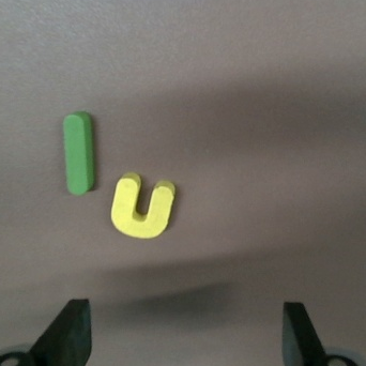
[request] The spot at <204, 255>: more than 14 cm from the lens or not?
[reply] Yes.
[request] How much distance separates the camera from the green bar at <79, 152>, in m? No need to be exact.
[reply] 0.17
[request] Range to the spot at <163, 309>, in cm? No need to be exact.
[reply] 19
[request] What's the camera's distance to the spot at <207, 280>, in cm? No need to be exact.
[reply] 19
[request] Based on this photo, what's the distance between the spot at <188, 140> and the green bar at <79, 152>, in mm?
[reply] 43
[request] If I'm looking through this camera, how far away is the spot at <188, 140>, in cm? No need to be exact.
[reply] 17
